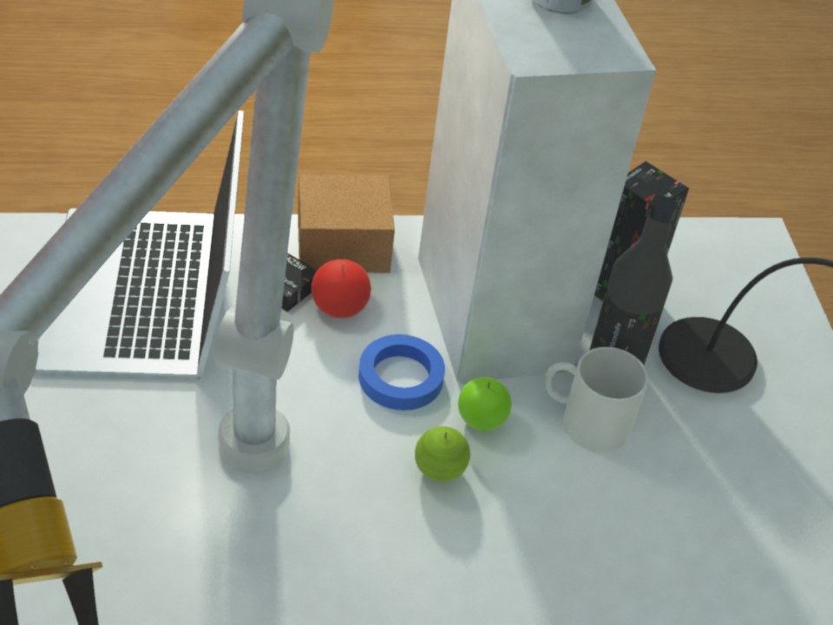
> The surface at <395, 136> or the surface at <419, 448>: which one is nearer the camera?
The surface at <419, 448>
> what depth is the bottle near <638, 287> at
5.1 ft
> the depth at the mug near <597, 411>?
5.1 ft
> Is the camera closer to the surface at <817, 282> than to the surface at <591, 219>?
No
